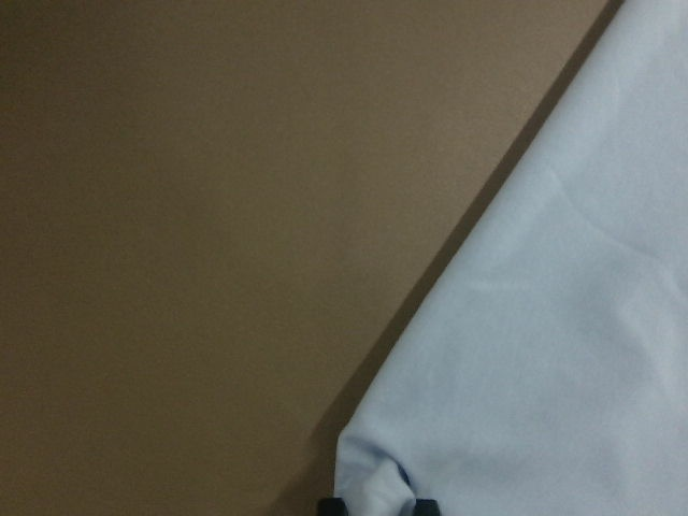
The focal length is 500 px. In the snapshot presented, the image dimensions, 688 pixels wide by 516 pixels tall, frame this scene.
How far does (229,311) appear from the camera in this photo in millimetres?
153

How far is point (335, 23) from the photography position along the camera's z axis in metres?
0.17

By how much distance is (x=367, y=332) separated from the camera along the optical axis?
0.545 ft

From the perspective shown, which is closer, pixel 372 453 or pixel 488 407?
pixel 372 453

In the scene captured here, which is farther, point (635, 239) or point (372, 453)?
point (635, 239)

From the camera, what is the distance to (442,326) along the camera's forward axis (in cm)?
17.3

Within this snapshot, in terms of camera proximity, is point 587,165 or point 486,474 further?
point 587,165

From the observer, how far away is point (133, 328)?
14.5 centimetres

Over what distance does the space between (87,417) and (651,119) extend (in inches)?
9.14

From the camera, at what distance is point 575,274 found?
191 mm

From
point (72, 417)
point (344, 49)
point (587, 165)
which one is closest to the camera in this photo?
point (72, 417)

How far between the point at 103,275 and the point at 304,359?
64 millimetres

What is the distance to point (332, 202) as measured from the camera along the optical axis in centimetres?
16.4

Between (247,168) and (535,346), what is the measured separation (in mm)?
121

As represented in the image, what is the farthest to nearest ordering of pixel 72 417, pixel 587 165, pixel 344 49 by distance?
1. pixel 587 165
2. pixel 344 49
3. pixel 72 417

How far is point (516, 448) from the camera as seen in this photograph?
179mm

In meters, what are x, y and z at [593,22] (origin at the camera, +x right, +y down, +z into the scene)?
(0.099, -0.095, 0.198)

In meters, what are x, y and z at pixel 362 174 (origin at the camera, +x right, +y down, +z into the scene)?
(0.006, -0.029, 0.167)

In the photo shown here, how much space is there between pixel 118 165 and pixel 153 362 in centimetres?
5.8

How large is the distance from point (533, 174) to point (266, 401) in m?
0.12

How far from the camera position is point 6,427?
0.441 feet

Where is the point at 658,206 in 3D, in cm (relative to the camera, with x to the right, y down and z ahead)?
(12.8, -2.2, 20.4)

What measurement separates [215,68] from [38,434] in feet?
0.38
